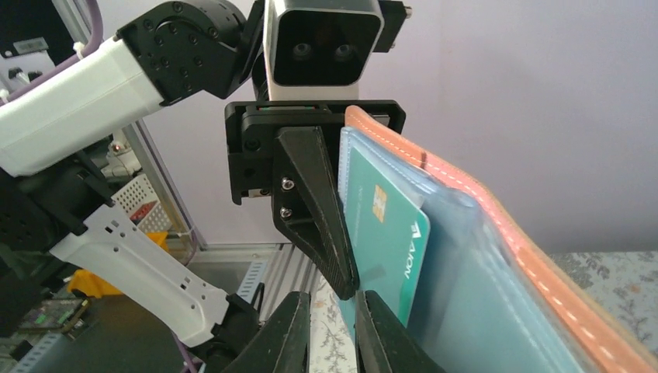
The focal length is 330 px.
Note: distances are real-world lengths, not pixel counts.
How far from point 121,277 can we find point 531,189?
637mm

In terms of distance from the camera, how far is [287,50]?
139mm

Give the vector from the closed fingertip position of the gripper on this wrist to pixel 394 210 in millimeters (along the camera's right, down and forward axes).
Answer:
(18, -28, 7)

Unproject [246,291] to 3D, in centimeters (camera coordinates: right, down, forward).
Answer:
(-16.8, 20.4, 66.4)

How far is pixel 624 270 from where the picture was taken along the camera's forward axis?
21.61 inches

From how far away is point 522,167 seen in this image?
0.570 m

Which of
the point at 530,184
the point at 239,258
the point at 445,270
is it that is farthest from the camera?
the point at 239,258

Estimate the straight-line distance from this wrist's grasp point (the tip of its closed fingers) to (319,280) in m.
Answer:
0.585

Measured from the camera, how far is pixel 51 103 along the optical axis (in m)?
0.260

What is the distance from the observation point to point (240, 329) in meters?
0.428

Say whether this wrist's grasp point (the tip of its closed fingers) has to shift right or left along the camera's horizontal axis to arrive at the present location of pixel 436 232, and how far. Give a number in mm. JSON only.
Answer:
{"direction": "right", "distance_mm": 26}

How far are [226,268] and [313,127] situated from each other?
648 mm

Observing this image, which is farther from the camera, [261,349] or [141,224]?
[141,224]

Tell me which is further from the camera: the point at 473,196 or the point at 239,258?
the point at 239,258

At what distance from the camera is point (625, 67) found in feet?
1.534

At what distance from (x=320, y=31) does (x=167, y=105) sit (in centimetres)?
16.4

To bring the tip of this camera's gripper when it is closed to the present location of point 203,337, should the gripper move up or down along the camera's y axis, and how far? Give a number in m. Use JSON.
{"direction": "down", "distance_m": 0.145}

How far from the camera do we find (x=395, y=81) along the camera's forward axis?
0.531 m

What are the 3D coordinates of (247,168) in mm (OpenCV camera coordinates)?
(-45, -11, 181)

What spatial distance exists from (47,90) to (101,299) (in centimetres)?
61.9

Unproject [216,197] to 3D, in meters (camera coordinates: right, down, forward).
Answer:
(-0.251, 0.018, 0.730)

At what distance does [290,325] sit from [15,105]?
325 millimetres

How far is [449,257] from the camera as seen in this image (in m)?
0.086

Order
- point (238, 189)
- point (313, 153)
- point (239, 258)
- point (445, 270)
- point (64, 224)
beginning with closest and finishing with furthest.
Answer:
point (445, 270) → point (313, 153) → point (238, 189) → point (64, 224) → point (239, 258)

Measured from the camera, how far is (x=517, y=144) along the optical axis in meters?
0.551

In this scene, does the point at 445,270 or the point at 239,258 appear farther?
the point at 239,258

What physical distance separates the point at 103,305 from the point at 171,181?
29.5cm
